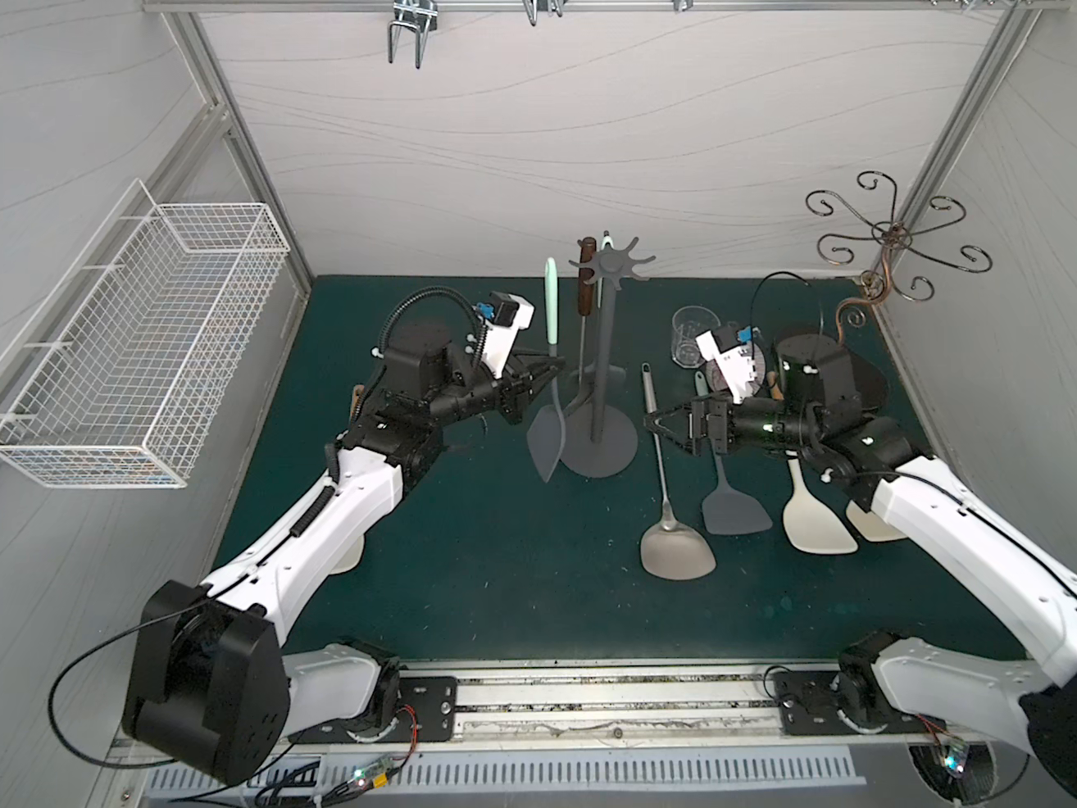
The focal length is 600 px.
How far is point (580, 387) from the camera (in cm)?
88.6
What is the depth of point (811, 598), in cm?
84.8
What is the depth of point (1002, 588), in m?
0.460
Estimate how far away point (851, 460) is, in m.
0.562
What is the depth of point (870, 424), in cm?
59.9
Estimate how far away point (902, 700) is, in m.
0.624
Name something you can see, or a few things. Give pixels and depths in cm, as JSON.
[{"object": "steel turner metal handle", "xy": [666, 542], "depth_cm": 88.5}, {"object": "grey turner mint handle", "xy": [727, 511], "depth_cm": 89.9}, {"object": "cream spatula wooden handle", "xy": [811, 525], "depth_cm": 88.3}, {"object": "grey utensil rack stand", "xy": [585, 430], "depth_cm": 99.4}, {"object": "bronze scroll hook stand", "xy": [898, 238], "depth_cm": 85.3}, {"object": "dark brown handled utensil", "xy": [586, 244], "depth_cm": 70.8}]
